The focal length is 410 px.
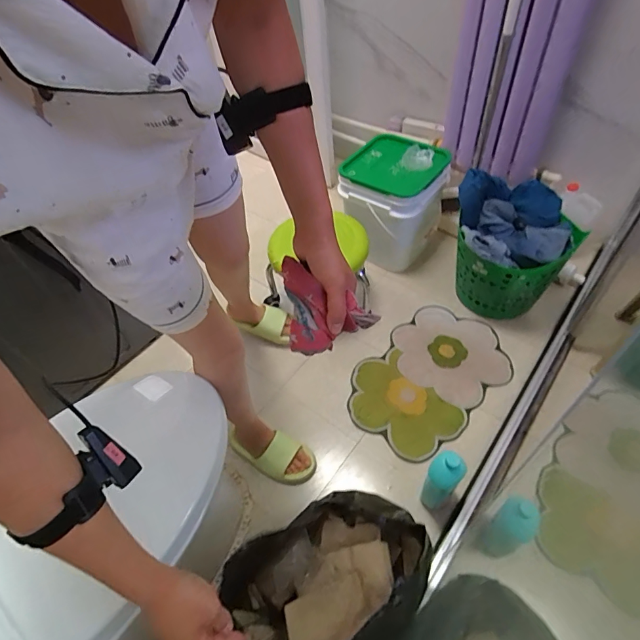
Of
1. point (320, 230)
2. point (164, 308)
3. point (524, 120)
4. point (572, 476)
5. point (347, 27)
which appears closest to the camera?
point (320, 230)

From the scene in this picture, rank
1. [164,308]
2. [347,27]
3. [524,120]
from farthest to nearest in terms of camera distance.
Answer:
[347,27] > [524,120] > [164,308]

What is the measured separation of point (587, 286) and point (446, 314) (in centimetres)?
39.4

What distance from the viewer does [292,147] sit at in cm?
44.7

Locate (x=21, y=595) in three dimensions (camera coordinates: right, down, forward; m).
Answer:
(-0.468, 0.431, 0.644)

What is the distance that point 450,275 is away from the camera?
4.662 ft

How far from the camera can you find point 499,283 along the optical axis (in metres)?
1.139

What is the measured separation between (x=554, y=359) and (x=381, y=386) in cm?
49.4

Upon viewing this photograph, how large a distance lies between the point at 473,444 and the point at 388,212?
730mm

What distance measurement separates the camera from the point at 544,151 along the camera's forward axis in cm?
126.6

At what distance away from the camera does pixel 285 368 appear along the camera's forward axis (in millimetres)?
1325

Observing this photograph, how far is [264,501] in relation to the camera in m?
1.106

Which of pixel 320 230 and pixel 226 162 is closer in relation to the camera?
pixel 320 230

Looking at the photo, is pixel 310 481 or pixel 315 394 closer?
pixel 310 481

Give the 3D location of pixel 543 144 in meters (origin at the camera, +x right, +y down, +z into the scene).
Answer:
(0.685, -0.537, 1.257)

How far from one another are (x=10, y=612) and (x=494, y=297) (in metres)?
1.254

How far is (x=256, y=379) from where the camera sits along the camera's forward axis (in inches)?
51.52

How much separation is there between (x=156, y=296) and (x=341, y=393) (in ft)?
2.464

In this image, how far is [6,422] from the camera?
332 millimetres

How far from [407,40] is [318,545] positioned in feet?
4.962

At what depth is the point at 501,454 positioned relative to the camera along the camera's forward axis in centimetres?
109.3

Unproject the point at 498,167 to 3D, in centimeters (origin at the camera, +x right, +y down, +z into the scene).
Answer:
(58.6, -50.2, 135.2)

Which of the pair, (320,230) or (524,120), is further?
(524,120)
